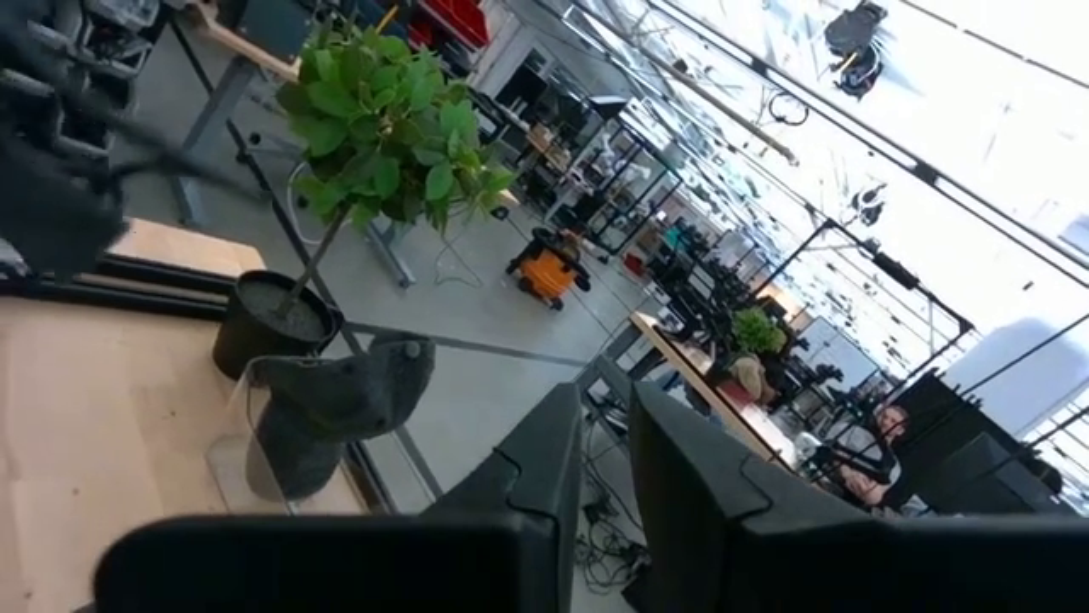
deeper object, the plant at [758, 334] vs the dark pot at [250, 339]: plant
